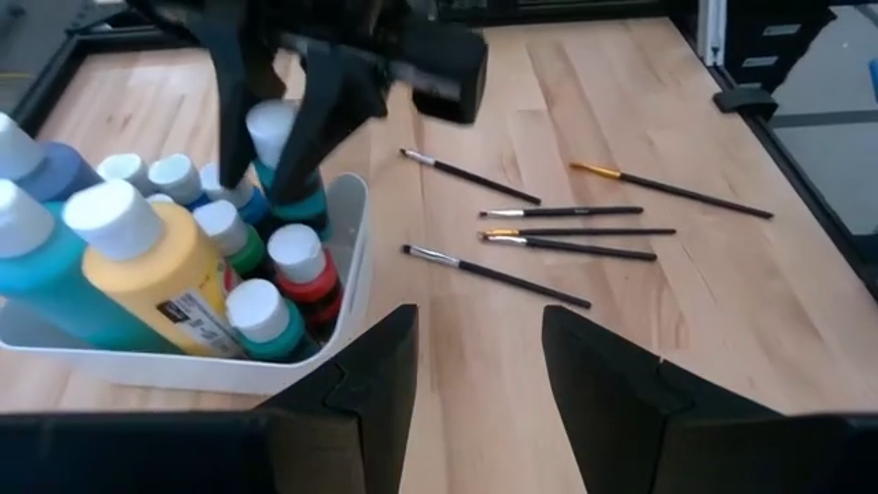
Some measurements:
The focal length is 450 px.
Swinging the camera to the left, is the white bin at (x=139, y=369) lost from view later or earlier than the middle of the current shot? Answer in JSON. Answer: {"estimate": "later"}
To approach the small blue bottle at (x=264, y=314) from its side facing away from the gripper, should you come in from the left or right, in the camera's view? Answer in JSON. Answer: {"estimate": "left"}
